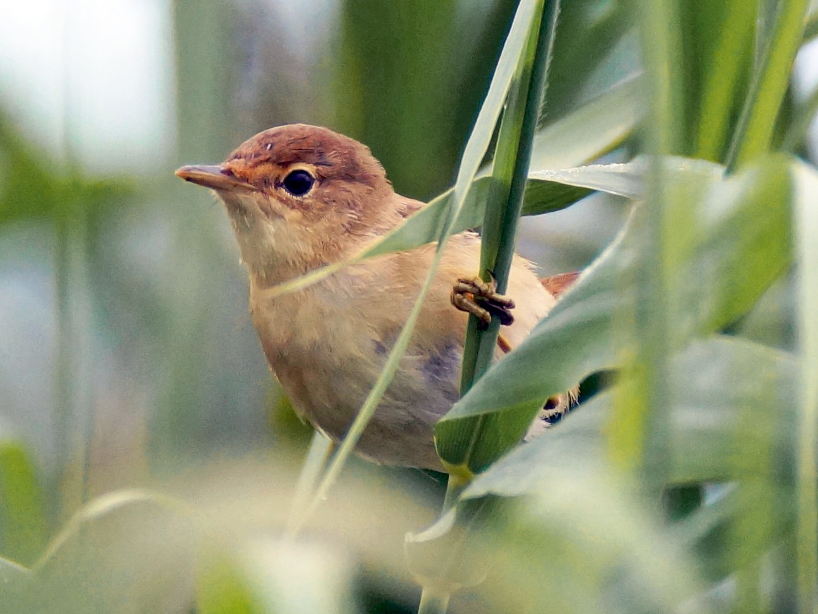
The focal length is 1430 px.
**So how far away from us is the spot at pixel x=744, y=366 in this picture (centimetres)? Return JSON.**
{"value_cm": 13.9}

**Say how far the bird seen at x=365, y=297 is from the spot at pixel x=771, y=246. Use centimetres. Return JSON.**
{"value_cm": 8.7}

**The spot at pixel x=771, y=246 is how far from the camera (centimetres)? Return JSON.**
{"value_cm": 13.5}

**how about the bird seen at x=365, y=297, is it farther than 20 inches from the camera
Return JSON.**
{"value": false}

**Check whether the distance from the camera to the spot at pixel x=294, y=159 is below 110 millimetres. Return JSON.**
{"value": false}

